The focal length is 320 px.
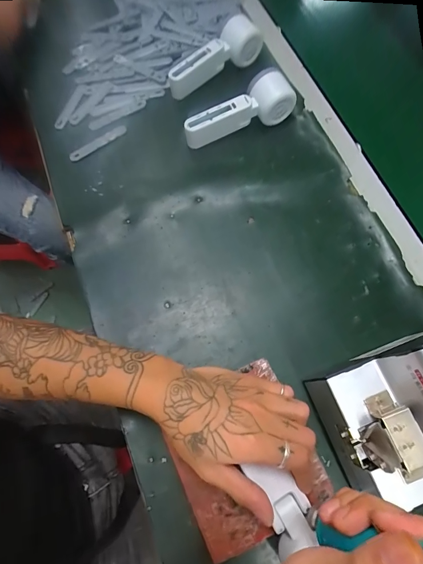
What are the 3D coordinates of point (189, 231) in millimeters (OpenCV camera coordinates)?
(-30, -68, 443)

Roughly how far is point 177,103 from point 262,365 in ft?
1.526

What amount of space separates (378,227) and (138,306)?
34.0 cm

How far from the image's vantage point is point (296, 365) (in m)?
0.387

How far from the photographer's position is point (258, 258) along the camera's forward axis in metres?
0.434

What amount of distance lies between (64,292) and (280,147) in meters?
1.069

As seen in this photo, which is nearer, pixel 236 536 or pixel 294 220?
pixel 236 536

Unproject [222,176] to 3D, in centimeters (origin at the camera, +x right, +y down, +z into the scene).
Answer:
(1.5, -15.3, 47.1)

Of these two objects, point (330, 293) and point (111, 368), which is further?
point (330, 293)

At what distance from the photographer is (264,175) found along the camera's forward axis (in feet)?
1.536

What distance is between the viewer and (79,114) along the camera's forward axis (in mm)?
475

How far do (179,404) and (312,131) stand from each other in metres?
0.438

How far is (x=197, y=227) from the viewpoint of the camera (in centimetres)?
44.3

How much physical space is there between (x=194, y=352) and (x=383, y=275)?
0.265m

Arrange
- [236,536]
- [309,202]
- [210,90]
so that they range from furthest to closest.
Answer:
[210,90] > [309,202] > [236,536]

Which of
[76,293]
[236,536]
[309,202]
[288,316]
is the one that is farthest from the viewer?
[76,293]

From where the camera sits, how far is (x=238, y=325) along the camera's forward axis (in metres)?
0.400

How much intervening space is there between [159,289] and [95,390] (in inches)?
5.95

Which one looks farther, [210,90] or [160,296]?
[210,90]

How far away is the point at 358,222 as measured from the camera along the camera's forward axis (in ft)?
1.462

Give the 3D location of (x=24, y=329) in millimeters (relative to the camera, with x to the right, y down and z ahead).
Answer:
(-188, 47, 325)

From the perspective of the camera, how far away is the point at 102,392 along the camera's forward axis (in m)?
0.303

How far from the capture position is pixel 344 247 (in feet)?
1.443
